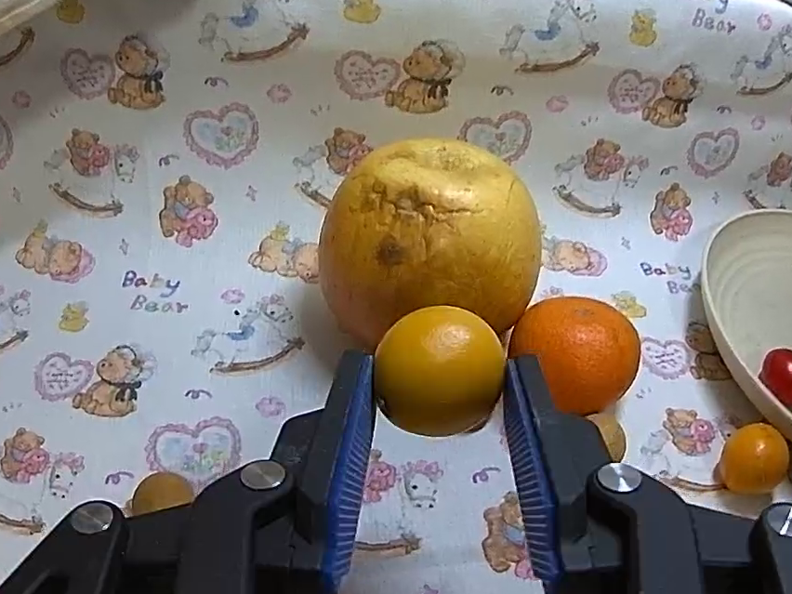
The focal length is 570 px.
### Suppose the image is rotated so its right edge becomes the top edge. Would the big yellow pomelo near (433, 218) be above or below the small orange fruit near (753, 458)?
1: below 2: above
1

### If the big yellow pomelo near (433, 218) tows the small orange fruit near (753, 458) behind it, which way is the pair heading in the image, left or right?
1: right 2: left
2

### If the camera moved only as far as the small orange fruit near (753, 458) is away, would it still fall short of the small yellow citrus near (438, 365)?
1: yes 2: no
2

